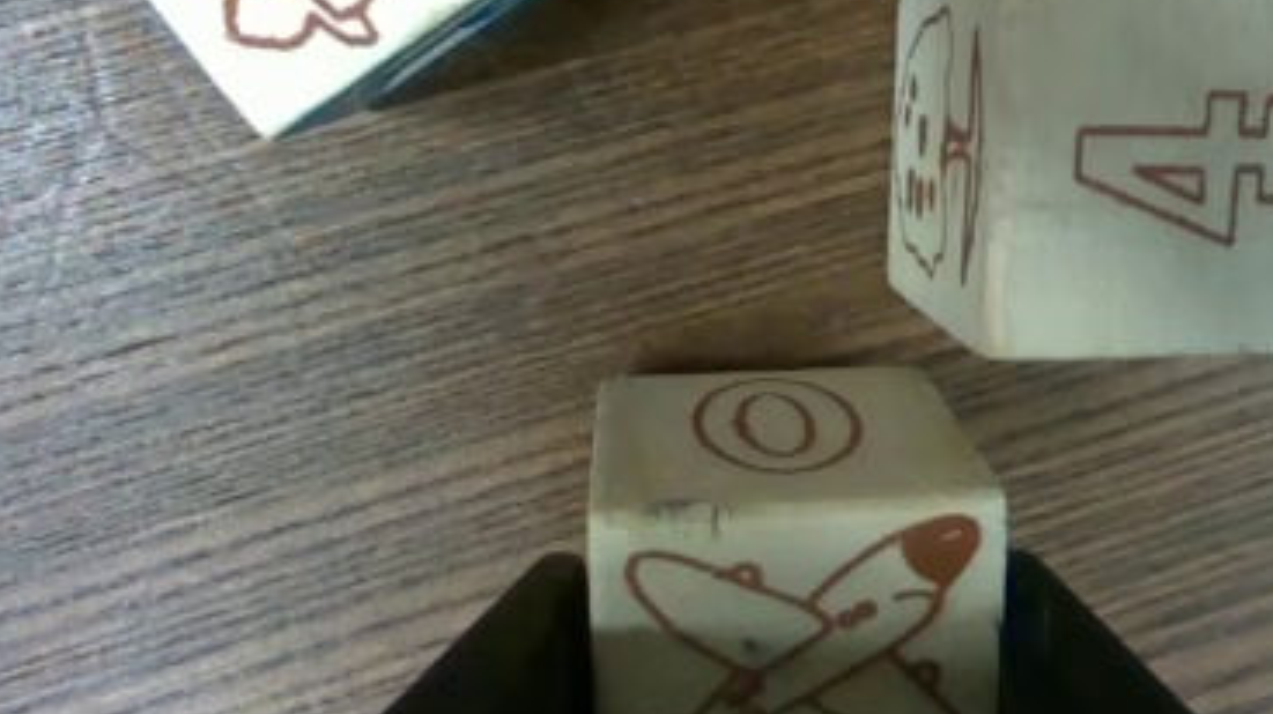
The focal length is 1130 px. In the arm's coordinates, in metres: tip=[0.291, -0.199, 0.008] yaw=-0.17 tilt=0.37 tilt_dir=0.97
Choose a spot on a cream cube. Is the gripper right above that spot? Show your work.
Cream cube: pixel (1122, 88)
Spot straight below the gripper: (787, 612)
Error right in the picture ≈ 0.023 m
Error up in the picture ≈ 0.044 m
Picture right, in the arm's axes = (cos(yaw), sin(yaw)) = (cos(-0.17), sin(-0.17)) = (0.986, -0.169)
Picture up, in the arm's axes = (-sin(yaw), cos(yaw)) = (0.169, 0.986)
Move = error right × picture right + error up × picture up = 0.023 × (0.986, -0.169) + 0.044 × (0.169, 0.986) = (0.030, 0.039) m
New position = tip + move = (0.291, -0.199) + (0.030, 0.039) = (0.321, -0.160) m
Length of the move = √(0.030² + 0.039²) = 0.049 m
Lined up (within 0.02 m)? 0.049 ≥ 0.02, so no
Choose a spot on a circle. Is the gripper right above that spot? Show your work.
Circle: pixel (775, 424)
Spot straight below the gripper: (787, 612)
Error right in the picture ≈ -0.001 m
Error up in the picture ≈ 0.016 m
Picture right, in the arm's axes = (cos(yaw), sin(yaw)) = (cos(-0.17), sin(-0.17)) = (0.986, -0.169)
Picture up, in the arm's axes = (-sin(yaw), cos(yaw)) = (0.169, 0.986)
Move = error right × picture right + error up × picture up = -0.001 × (0.986, -0.169) + 0.016 × (0.169, 0.986) = (0.002, 0.016) m
New position = tip + move = (0.291, -0.199) + (0.002, 0.016) = (0.293, -0.183) m
Length of the move = √(0.002² + 0.016²) = 0.016 m
Lined up (within 0.02 m)? 0.016 < 0.02, so yes
